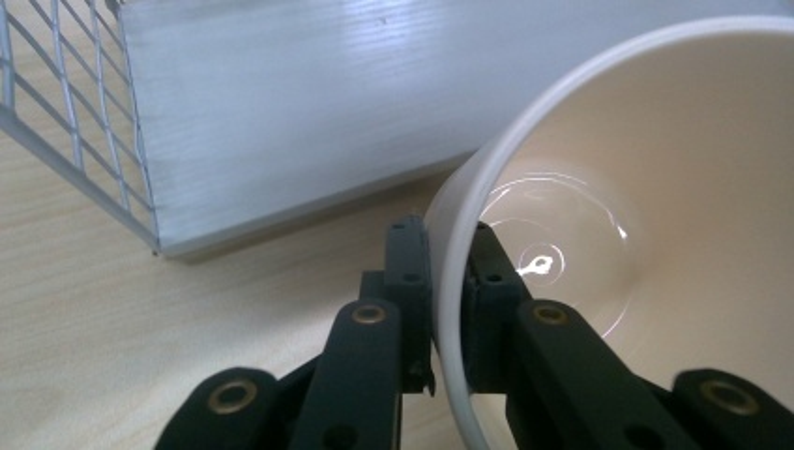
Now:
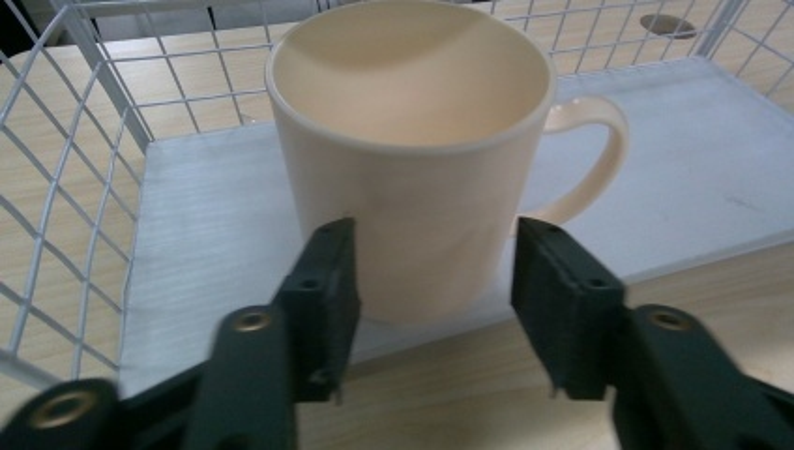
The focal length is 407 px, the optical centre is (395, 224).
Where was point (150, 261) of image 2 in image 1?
[156, 120]
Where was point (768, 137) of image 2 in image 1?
out of view
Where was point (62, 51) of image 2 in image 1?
out of view
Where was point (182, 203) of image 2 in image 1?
[173, 65]
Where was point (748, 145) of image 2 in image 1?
out of view
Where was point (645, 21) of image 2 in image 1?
out of view
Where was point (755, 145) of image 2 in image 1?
out of view
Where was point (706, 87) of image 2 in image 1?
out of view
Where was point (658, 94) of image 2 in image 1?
out of view
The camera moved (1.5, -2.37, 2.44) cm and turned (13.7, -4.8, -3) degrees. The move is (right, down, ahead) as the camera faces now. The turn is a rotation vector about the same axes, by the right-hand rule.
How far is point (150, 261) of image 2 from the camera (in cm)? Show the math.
Match in image 1: (156, 120)
Lens distortion: small
With the camera's turn undone = (156, 120) rotated by (-13.7, 4.8, 3) degrees = (210, 211)
Shift in x = 210 − 150 = 60 px
Pixels from centre = 210 − 395 = -185 px
Depth = (focal length × move right − pixels from centre × move ahead) ÷ shift = (407 × 1.5 − (-185) × 2.44) ÷ 60 = (610.5 − (-451.4)) ÷ 60 = 1061.9 ÷ 60 = 17.7 cm
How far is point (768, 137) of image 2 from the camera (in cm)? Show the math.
Match in image 1: out of view, so can't triangulate
Depth ≈ 25.0 cm
